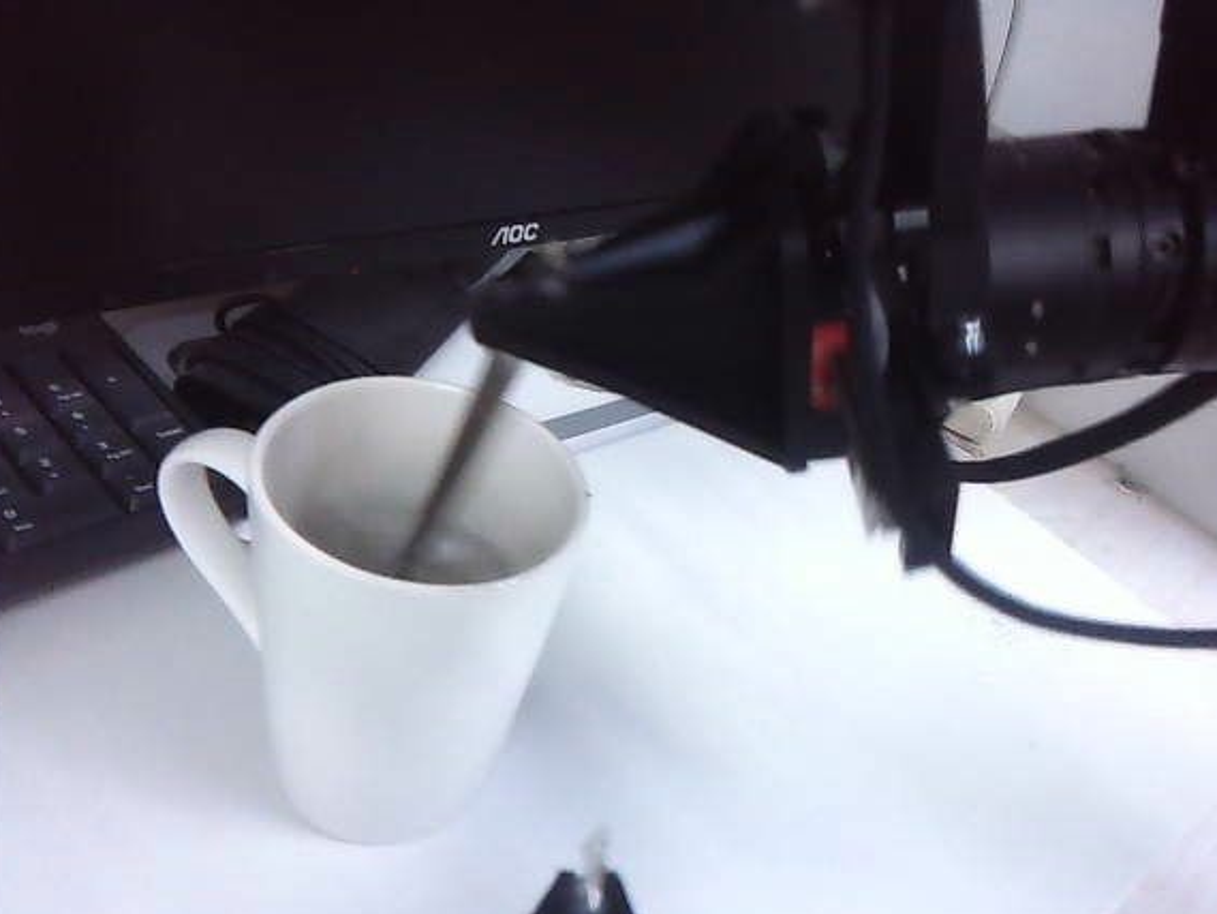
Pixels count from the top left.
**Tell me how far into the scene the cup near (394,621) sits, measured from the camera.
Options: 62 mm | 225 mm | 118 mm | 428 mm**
225 mm

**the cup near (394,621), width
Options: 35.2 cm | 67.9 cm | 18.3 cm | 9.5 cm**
9.5 cm

